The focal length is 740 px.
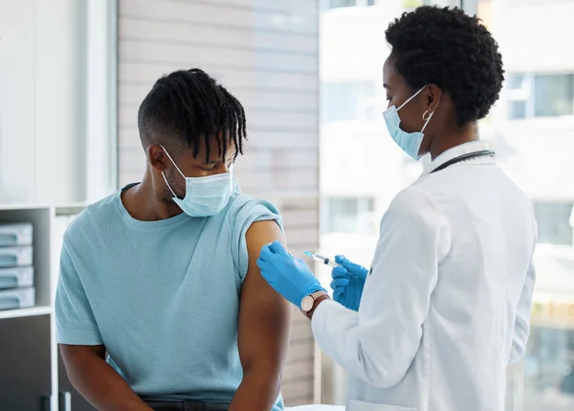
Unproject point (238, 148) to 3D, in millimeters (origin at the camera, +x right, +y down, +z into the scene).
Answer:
(-100, -117, 1537)

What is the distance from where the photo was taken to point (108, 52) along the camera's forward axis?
311 cm

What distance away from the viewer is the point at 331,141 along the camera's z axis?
3.28m

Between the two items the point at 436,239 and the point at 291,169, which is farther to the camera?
the point at 291,169

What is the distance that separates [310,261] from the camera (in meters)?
3.33

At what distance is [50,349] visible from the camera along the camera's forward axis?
253cm

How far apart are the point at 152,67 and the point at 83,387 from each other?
192 centimetres

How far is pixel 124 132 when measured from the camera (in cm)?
318

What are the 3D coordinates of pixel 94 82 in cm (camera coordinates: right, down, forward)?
(-79, -50, 304)

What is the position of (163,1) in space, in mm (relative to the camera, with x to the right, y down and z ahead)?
(-524, -862, 3133)

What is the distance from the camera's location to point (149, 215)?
1543 mm

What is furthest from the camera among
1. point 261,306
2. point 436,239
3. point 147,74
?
point 147,74

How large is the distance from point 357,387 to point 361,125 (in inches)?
78.2

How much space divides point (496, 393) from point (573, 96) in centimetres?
173

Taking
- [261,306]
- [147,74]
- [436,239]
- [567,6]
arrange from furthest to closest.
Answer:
[147,74] > [567,6] > [261,306] > [436,239]

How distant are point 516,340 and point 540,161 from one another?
1495 mm

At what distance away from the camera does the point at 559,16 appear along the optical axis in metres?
2.66

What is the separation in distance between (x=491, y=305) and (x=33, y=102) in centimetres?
219

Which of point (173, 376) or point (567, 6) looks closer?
point (173, 376)

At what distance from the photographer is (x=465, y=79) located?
4.03ft

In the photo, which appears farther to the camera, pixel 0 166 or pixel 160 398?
pixel 0 166

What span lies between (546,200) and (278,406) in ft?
5.31

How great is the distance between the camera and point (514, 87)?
281cm
